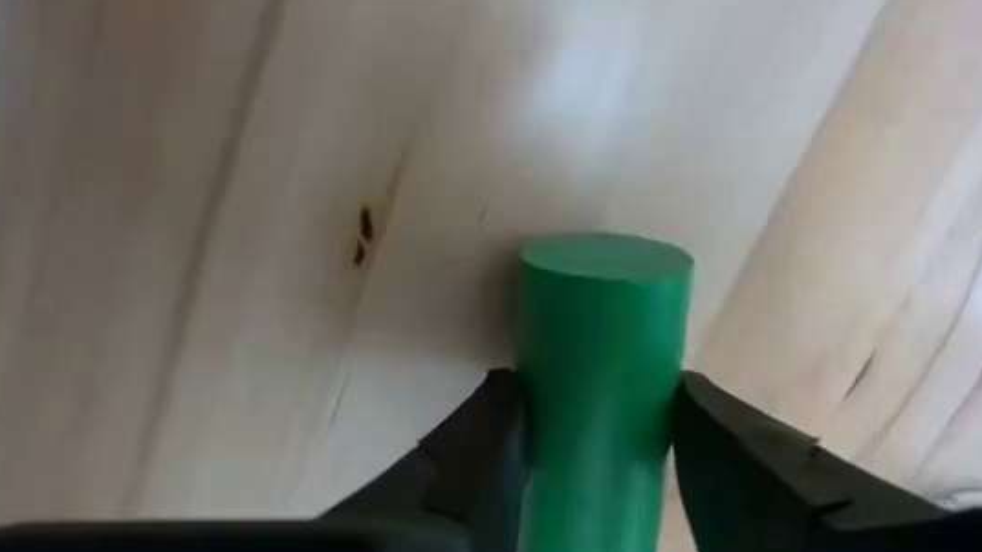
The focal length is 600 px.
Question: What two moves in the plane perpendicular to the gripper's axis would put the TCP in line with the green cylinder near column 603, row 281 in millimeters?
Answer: Left 2 millimeters; up 27 millimeters

